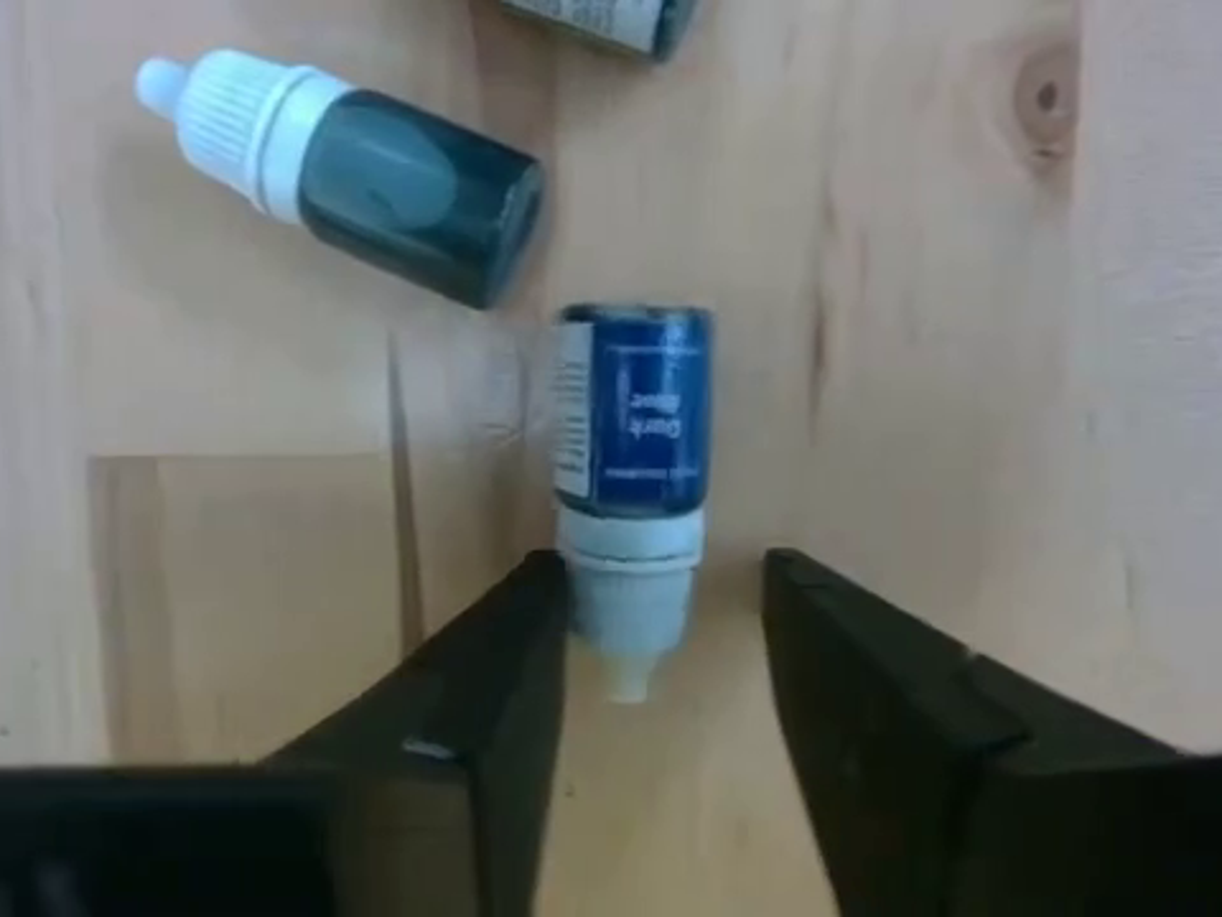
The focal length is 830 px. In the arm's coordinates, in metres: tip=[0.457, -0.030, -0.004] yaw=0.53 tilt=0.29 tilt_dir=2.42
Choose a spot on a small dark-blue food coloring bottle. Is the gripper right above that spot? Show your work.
Small dark-blue food coloring bottle: pixel (632, 406)
Going straight down, the gripper lands at: (681, 594)
Error right in the image ≈ -0.006 m
Error up in the image ≈ 0.025 m
Image right, in the arm's axes = (cos(yaw), sin(yaw)) = (cos(0.53), sin(0.53)) = (0.863, 0.506)
Image up, in the arm's axes = (-sin(yaw), cos(yaw)) = (-0.506, 0.863)
Move = error right × image right + error up × image up = -0.006 × (0.863, 0.506) + 0.025 × (-0.506, 0.863) = (-0.018, 0.019) m
Target = tip + move = (0.457, -0.030) + (-0.018, 0.019) = (0.439, -0.011) m
Length of the move = √((-0.018)² + 0.019²) = 0.026 m
Lined up (within 0.02 m)? 0.026 ≥ 0.02, so no
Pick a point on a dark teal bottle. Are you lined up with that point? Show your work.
Dark teal bottle: pixel (390, 187)
Going straight down, the gripper lands at: (681, 594)
Error right in the image ≈ -0.032 m
Error up in the image ≈ 0.049 m
Image right, in the arm's axes = (cos(yaw), sin(yaw)) = (cos(0.53), sin(0.53)) = (0.863, 0.506)
Image up, in the arm's axes = (-sin(yaw), cos(yaw)) = (-0.506, 0.863)
Move = error right × image right + error up × image up = -0.032 × (0.863, 0.506) + 0.049 × (-0.506, 0.863) = (-0.052, 0.026) m
Target = tip + move = (0.457, -0.030) + (-0.052, 0.026) = (0.405, -0.004) m
Length of the move = √((-0.052)² + 0.026²) = 0.058 m
Lined up (within 0.02 m)? 0.058 ≥ 0.02, so no
